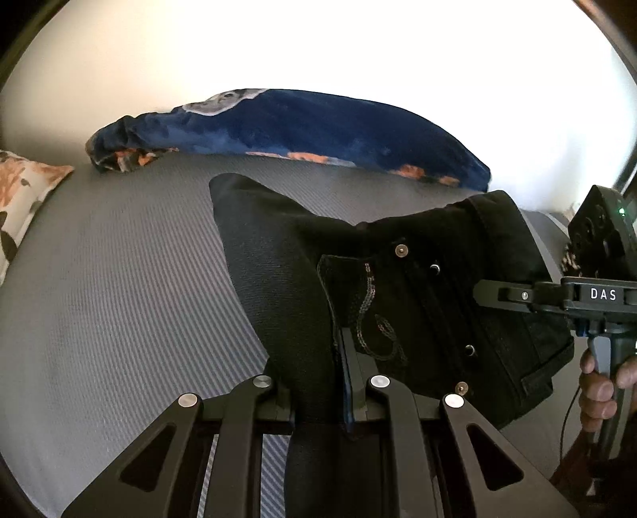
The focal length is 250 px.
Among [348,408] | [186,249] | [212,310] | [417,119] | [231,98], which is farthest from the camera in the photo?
[417,119]

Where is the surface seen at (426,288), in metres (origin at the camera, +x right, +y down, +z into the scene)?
(0.073, 0.013, 0.154)

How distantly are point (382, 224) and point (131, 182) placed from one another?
0.371 m

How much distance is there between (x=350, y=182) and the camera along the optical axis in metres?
0.359

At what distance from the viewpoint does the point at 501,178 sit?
489 mm

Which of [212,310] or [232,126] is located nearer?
[212,310]

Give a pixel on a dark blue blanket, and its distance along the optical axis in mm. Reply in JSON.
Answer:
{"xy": [299, 128], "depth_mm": 313}

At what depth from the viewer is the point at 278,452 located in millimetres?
146

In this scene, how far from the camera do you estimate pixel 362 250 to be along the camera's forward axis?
0.152 m

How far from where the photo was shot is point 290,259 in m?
0.105

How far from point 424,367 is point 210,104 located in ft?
1.333

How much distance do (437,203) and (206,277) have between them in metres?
0.379

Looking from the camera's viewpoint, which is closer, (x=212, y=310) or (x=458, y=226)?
(x=458, y=226)

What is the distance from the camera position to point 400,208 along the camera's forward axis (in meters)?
0.348

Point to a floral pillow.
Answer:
(20,191)

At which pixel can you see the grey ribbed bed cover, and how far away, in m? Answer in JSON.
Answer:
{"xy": [120, 287], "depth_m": 0.193}

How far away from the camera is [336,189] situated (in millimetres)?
341

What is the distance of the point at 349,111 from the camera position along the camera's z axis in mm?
314

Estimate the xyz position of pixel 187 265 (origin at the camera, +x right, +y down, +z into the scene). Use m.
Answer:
(-0.134, -0.004, 0.227)

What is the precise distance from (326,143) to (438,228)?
0.795 feet
